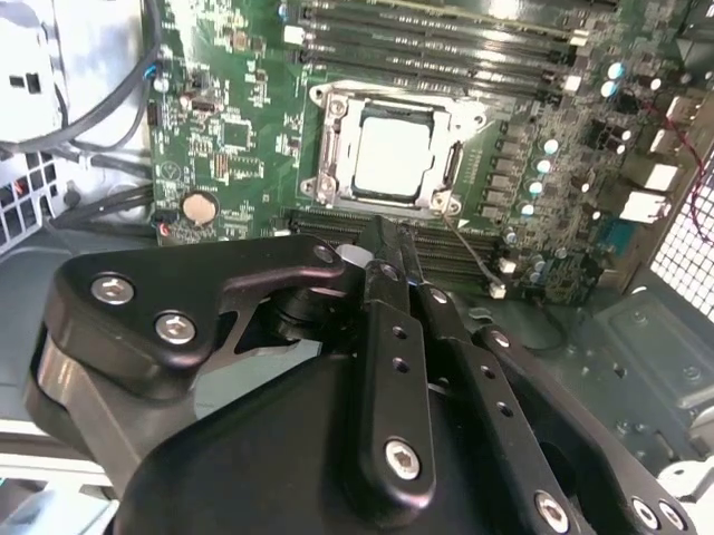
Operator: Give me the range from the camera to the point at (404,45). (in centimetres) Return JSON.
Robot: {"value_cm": 23.8}
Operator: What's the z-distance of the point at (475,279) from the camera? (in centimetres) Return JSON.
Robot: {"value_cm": 31.2}
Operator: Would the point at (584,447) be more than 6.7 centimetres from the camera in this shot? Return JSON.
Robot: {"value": true}
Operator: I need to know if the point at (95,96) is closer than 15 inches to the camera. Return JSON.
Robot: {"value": true}
